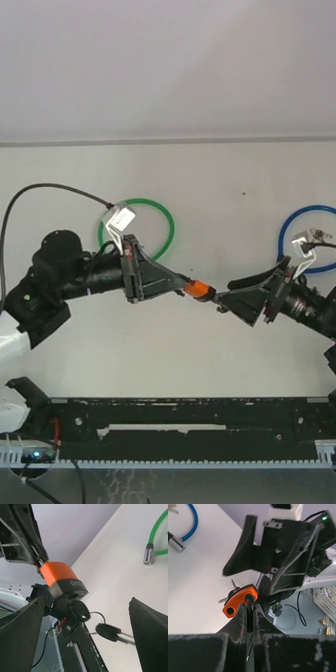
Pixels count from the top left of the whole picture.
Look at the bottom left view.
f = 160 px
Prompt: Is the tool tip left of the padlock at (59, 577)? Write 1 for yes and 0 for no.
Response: 0

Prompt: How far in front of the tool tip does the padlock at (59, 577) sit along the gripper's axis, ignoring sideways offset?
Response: approx. 0.022 m

